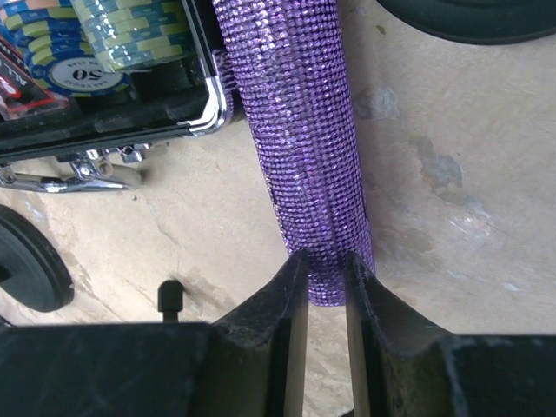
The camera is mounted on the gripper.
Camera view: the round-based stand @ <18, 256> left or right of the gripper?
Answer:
Horizontally, the round-based stand @ <18, 256> is offset from the gripper to the left.
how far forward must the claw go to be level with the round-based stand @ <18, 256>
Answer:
The gripper's remaining advance to be level with the round-based stand @ <18, 256> is 10.4 centimetres.
